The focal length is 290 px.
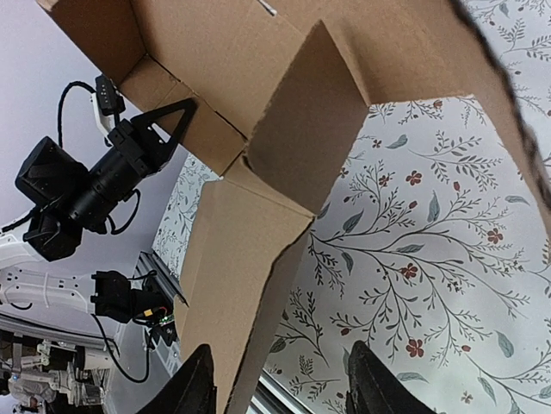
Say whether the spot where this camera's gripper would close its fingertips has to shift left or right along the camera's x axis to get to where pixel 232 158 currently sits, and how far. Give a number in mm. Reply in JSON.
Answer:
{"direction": "left", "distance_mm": 56}

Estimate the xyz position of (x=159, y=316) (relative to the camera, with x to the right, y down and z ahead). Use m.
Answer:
(-0.229, 0.217, 0.515)

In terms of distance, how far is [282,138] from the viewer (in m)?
0.097

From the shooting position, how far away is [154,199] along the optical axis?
722mm

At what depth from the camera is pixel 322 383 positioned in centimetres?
27.6

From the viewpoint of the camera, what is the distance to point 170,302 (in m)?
0.532

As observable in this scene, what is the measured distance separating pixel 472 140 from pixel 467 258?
118 mm

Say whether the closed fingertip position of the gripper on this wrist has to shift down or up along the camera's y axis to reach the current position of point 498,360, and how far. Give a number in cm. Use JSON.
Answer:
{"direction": "down", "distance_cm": 7.4}

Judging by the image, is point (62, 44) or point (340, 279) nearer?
point (340, 279)

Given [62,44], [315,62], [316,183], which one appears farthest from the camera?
[62,44]

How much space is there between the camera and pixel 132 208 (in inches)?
27.18

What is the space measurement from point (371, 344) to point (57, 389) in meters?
1.350

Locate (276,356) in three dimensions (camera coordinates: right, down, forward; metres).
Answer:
(0.000, 0.185, 0.329)

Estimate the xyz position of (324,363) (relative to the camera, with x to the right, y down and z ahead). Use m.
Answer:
(0.051, 0.170, 0.284)

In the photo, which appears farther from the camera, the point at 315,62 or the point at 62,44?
the point at 62,44

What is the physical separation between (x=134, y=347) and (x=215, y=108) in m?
0.603

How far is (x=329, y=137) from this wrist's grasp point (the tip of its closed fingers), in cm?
8.3

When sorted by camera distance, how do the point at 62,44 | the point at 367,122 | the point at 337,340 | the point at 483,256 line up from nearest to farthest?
1. the point at 483,256
2. the point at 337,340
3. the point at 367,122
4. the point at 62,44

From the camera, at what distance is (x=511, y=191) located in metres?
0.206

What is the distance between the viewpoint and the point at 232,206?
0.297 meters

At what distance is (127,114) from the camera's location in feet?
2.071

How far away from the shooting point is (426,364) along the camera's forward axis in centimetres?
21.3

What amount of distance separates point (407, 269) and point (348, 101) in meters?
0.207

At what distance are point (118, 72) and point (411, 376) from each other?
16.80 inches

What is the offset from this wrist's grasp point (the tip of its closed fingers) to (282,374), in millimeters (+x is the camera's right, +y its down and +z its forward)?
(6, 150, 220)

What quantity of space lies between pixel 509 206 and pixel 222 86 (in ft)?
0.925

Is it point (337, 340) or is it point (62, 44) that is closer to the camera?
point (337, 340)
